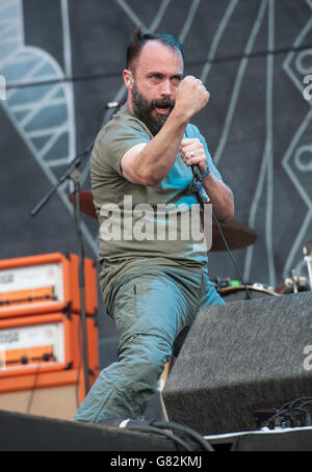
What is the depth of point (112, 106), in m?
6.47
